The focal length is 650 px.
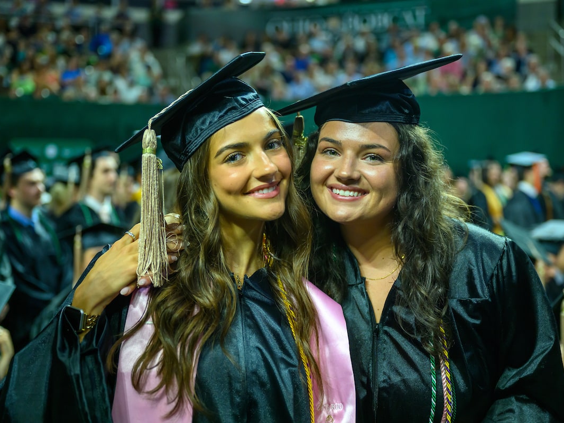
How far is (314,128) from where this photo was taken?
2.52m

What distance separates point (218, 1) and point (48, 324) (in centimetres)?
1620

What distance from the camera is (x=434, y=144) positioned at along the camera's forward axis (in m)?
2.47

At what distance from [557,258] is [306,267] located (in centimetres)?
411

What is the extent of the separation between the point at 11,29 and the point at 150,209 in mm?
12797

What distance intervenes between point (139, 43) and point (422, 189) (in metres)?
13.2

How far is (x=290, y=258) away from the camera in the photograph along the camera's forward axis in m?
2.19

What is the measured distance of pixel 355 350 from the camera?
2.18 meters

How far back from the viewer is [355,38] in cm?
1466

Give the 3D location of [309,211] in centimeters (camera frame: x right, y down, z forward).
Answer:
(10, 0, 237)

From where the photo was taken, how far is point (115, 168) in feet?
20.9

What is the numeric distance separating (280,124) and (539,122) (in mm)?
9133

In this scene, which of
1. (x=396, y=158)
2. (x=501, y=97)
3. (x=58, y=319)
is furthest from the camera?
(x=501, y=97)

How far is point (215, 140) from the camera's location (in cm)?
201

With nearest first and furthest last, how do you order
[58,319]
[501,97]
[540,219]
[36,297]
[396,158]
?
[58,319]
[396,158]
[36,297]
[540,219]
[501,97]

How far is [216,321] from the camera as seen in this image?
194 centimetres

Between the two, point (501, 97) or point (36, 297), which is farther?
point (501, 97)

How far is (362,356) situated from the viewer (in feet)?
7.14

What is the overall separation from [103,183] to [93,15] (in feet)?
34.0

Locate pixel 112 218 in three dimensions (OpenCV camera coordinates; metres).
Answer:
(-1.62, 0.07, 6.23)

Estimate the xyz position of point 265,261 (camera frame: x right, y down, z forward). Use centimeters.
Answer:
(-5, 17, 218)

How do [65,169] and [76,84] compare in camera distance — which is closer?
[65,169]

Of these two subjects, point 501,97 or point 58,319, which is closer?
point 58,319
